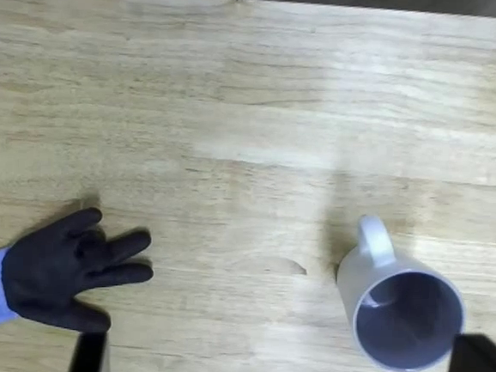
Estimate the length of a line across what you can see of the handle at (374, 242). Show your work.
Real span ≈ 4.0 cm
Endpoints: (367, 215), (381, 265)
Span in the image = √((381 - 367)² + (265 - 215)²) = 52 px
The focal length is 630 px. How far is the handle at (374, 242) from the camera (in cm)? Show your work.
Depth = focal length · real span / span in the image = 630 · 4.0 / 52 = 48.5 cm
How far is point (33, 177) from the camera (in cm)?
61.0
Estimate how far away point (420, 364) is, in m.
0.494
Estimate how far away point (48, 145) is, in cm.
59.9
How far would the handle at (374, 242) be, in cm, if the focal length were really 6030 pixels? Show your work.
Depth = focal length · real span / span in the image = 6030 · 4.0 / 52 = 463.8 cm
